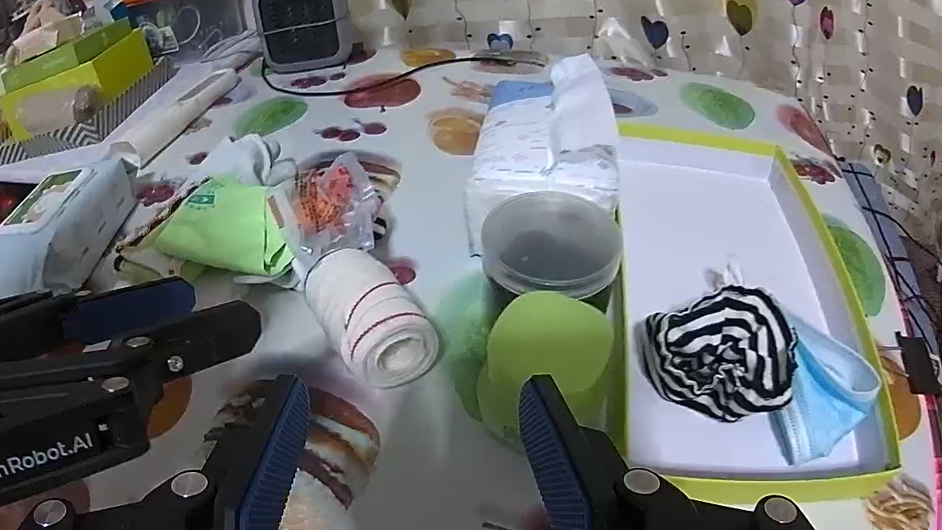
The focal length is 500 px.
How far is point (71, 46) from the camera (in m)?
0.543
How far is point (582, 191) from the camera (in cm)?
25.1
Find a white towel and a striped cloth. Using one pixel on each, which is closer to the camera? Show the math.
White towel: pixel (379, 330), depth ≈ 21.4 cm
Striped cloth: pixel (723, 355), depth ≈ 19.2 cm
Compare the depths: 19.2 < 21.4
Answer: striped cloth
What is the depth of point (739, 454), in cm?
18.5
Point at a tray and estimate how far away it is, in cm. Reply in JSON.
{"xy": [705, 199], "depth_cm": 32.1}
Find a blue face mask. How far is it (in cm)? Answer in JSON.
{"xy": [821, 417], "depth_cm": 16.3}
